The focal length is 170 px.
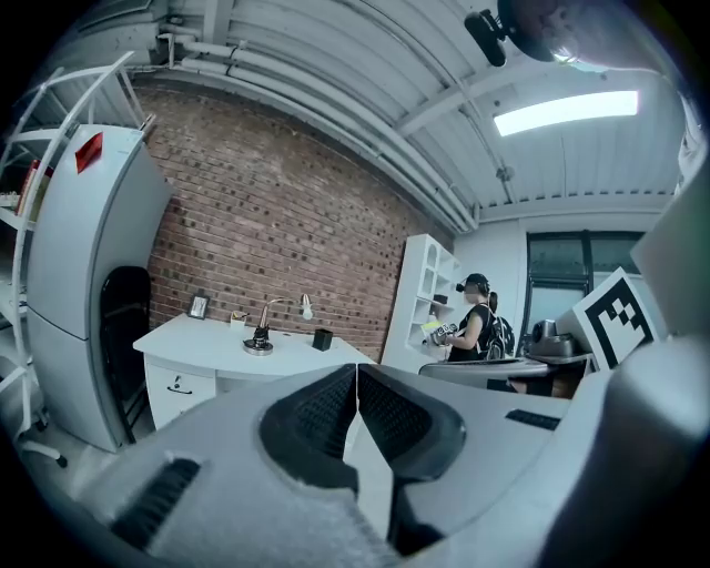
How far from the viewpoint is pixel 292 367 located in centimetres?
68.3

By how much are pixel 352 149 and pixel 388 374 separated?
76.44 inches

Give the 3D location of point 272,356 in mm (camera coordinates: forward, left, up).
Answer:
(726, 402, -356)

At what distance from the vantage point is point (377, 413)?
0.083 metres

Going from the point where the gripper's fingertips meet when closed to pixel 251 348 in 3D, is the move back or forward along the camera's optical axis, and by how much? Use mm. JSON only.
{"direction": "forward", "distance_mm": 567}

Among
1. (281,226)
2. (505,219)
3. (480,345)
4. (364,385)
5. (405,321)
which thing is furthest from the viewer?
(505,219)

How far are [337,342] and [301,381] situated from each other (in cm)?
125.9

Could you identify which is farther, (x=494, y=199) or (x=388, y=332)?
(x=494, y=199)

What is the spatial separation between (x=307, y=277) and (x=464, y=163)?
2.201 m

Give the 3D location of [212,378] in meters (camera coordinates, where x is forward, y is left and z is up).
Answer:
(0.441, 0.510, -0.342)

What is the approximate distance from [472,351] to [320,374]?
3.912ft

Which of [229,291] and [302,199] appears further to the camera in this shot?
[302,199]

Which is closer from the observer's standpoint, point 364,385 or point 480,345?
point 364,385

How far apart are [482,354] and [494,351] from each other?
0.269 feet

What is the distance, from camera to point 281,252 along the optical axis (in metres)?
1.150

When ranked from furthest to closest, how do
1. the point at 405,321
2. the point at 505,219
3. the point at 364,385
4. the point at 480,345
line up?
the point at 505,219
the point at 405,321
the point at 480,345
the point at 364,385

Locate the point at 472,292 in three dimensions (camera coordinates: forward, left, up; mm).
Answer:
(1063, -838, -64)

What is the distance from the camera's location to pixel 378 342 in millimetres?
1722

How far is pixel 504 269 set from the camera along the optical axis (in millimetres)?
1871

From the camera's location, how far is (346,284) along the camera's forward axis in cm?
146.9

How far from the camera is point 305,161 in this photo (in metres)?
1.190

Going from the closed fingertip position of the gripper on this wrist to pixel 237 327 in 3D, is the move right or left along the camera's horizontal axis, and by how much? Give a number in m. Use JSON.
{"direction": "left", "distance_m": 0.738}

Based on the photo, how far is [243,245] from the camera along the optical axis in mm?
1002

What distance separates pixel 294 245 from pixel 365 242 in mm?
669

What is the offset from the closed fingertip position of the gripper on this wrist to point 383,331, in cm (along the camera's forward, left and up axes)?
(163.7, -29.2, -46.1)

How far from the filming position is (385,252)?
5.610 feet

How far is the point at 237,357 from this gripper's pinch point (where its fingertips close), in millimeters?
764
